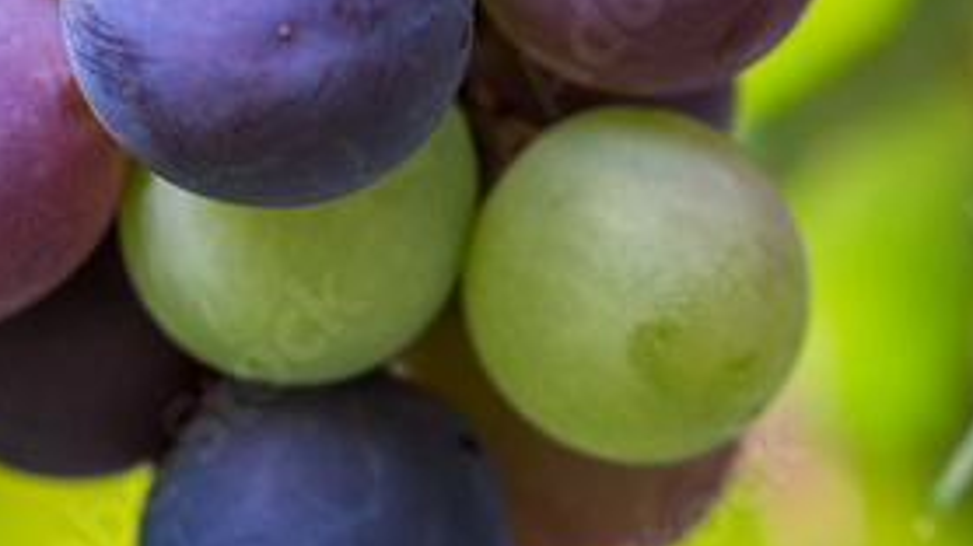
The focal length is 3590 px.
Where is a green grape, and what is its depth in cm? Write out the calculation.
Location: (306, 267)
Endpoints: (141, 299), (467, 229)
Apparent size = √((467 − 141)² + (299 − 229)²) = 333 px
Real size ≈ 1.6 cm
Distance from the camera = focal length × real size / apparent size = 3590 × 1.6 / 333 = 17.2 cm
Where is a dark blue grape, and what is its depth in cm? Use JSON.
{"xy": [267, 8], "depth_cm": 15.2}
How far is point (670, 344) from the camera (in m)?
0.17
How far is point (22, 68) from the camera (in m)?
0.17
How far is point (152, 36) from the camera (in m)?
0.15
